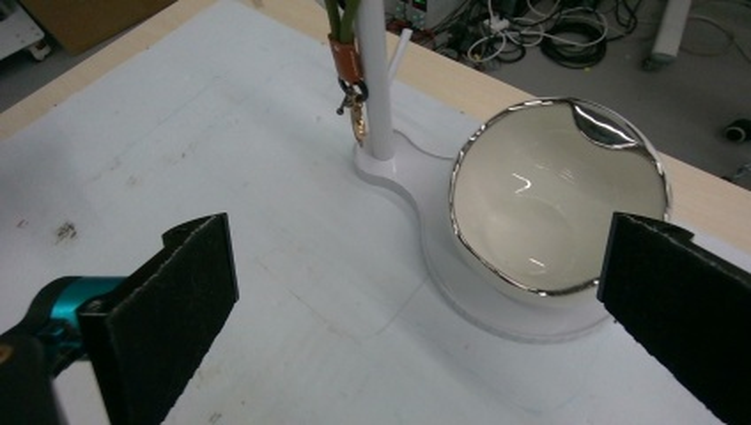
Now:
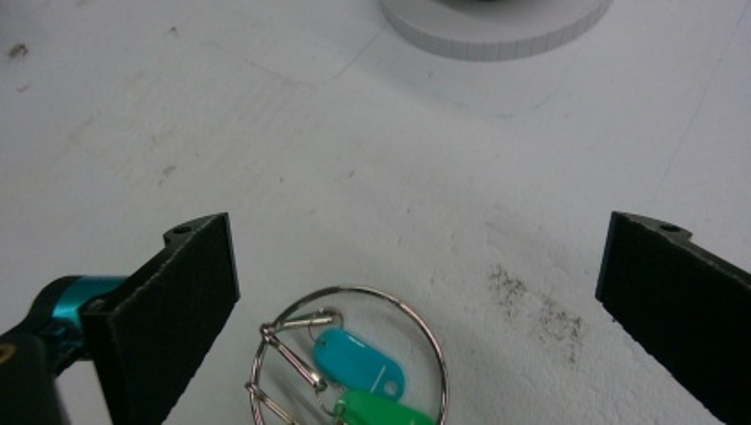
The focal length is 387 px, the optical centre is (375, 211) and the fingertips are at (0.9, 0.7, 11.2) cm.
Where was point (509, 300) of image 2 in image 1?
out of view
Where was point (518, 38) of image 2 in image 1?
[543, 331]
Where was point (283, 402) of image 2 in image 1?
out of view
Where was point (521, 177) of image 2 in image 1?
out of view
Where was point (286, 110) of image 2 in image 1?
[331, 364]
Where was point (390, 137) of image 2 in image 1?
[429, 418]
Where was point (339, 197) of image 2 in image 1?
out of view
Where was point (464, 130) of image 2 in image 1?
[497, 422]
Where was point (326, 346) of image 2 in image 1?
out of view
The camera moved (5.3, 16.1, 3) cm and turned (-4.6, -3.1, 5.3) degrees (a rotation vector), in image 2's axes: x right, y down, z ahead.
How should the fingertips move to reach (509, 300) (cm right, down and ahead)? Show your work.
Same point in image 1: out of view, so can't triangulate
Depth ~ 18.8 cm
Right of the camera = (x - centre x) * depth / focal length = (509 - 375) * 18.8 / 387 = 6.5 cm
Down from the camera = (y - centre y) * depth / focal length = (300 - 211) * 18.8 / 387 = 4.3 cm
From the fingertips = (right, down, depth) - fingertips = (6.5, 4.3, 18.8) - (0.9, 0.7, 11.2) = (5.6, 3.6, 7.6) cm
Is that point where the fingertips would close? no
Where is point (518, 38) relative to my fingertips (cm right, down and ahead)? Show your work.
Same point in image 1: (543, 331)
Lens distortion: small
Without the rotation = (543, 331) rotated by (4.6, 3.1, -5.3) degrees = (574, 283)
Parallax in y = 283 - 38 = 245 px
Pixels from centre = 283 - 211 = 72 px
Depth = (focal length * move down - pixels from centre * move ahead) / parallax = (387 * 16.1 - 72 * 3) / 245 = (6230.7 - 216) / 245 = 6014.7 / 245 = 24.5 cm
Right of the camera ~ 9.1 cm
Down from the camera ~ -11.1 cm
From the fingertips = (right, down, depth) - fingertips = (9.1, -11.1, 24.5) - (0.9, 0.7, 11.2) = (8.2, -11.8, 13.3) cm
Is that point where the fingertips would close? no
